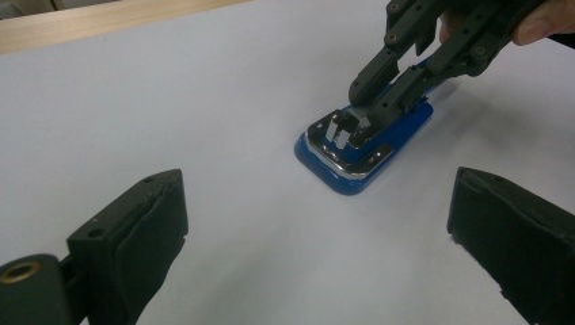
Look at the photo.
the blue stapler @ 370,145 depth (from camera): 205 millimeters
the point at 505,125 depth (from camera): 277 millimeters
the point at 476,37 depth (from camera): 165 millimeters
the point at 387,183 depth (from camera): 209 millimeters
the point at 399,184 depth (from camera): 210 millimeters
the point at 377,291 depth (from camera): 159 millimeters
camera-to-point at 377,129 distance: 202 millimeters
